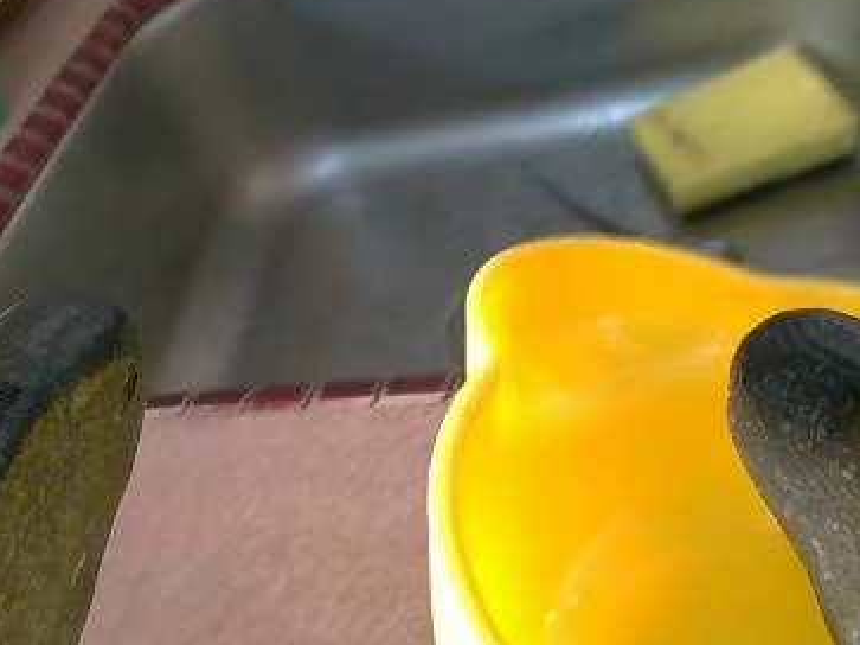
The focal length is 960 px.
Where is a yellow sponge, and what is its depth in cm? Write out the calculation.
Location: (773, 119)
Edge pixels: (652, 176), (835, 92)
Apparent size = √((835 - 652)² + (176 - 92)²) = 201 px
Actual size ≈ 9.5 cm
Depth = focal length × actual size / apparent size = 960 × 9.5 / 201 = 45.4 cm
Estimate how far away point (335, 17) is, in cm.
53.5
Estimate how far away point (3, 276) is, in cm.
39.3
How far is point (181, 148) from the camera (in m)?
0.528
